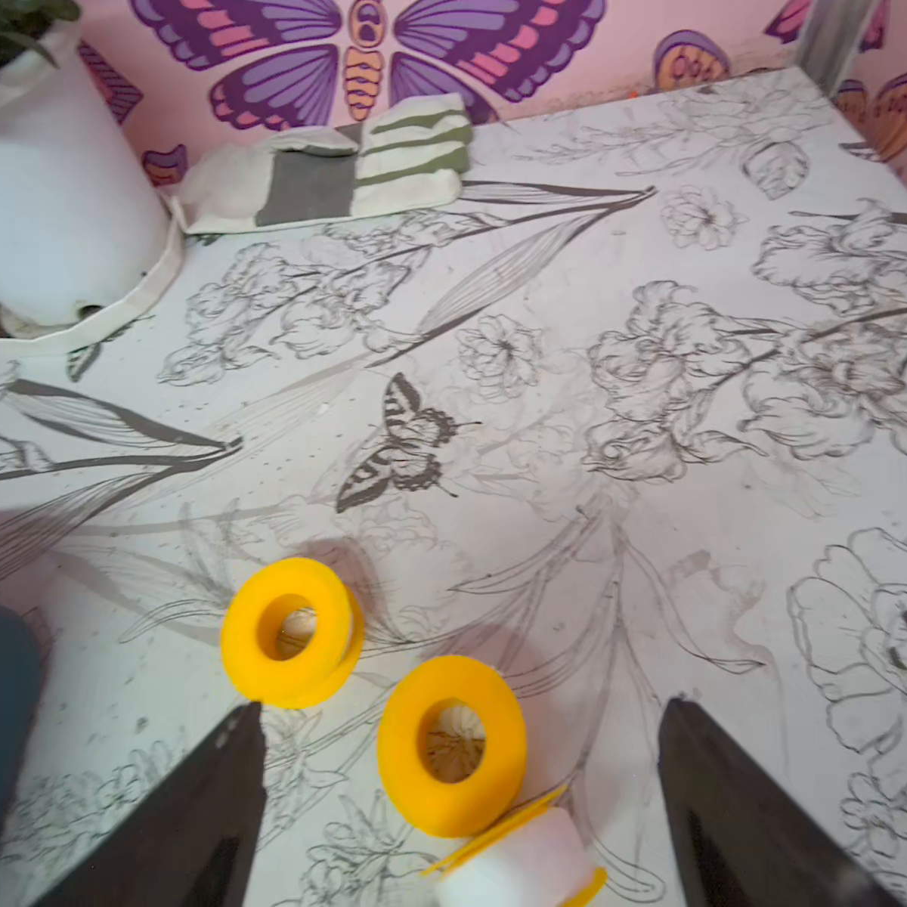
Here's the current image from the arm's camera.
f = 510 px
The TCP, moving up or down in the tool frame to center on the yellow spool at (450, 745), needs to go 11.7 centimetres down.
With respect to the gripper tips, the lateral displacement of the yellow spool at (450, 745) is 0.6 centimetres left.
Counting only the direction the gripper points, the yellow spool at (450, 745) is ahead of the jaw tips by 7.9 centimetres.
